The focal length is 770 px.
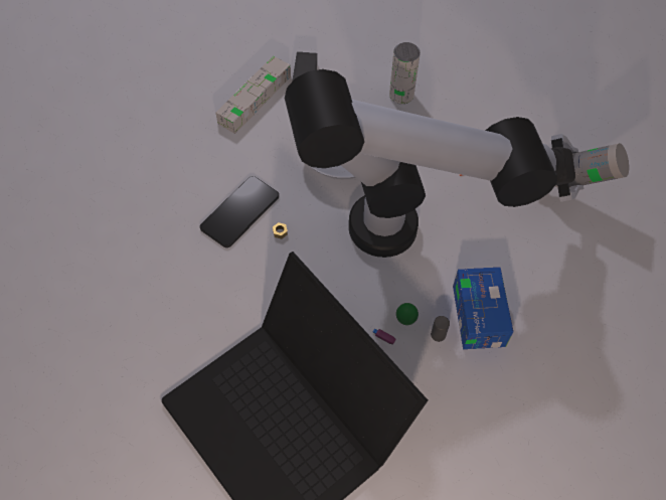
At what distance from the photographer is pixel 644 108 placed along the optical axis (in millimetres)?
1626

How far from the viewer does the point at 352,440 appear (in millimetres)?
1247

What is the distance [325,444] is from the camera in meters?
1.243

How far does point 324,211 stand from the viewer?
4.872 ft

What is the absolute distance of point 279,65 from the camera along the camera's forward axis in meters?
1.626

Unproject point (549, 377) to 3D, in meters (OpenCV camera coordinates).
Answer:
(0.373, 0.220, 1.316)

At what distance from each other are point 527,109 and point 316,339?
733 mm

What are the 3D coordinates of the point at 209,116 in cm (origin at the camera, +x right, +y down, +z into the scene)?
(-25.7, -27.9, 160.3)

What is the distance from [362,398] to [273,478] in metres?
0.191

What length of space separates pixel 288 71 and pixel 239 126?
6.64 inches

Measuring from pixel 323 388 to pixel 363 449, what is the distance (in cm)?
11.6

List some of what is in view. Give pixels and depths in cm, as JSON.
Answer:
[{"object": "box", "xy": [482, 308], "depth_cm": 130.9}, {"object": "can", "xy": [404, 72], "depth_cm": 153.9}, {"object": "laptop", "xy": [296, 409], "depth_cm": 127.2}, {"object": "ball", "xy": [406, 314], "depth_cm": 133.4}]

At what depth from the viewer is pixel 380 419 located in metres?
1.181

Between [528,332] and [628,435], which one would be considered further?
[528,332]

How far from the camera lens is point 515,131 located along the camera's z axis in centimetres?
122.2

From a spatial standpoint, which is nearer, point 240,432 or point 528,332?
point 240,432

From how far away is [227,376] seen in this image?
1.299 metres
